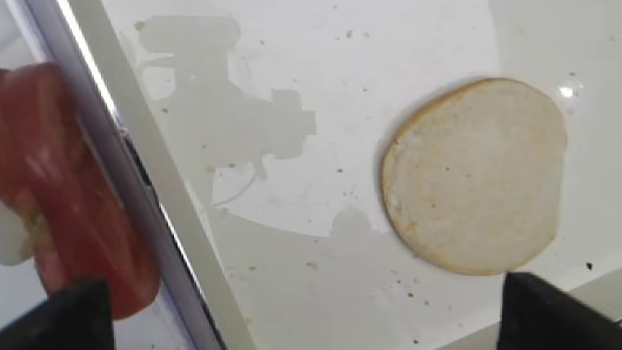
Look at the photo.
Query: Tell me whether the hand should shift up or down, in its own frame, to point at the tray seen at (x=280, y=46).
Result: Up
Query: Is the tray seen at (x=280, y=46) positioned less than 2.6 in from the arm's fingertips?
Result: No
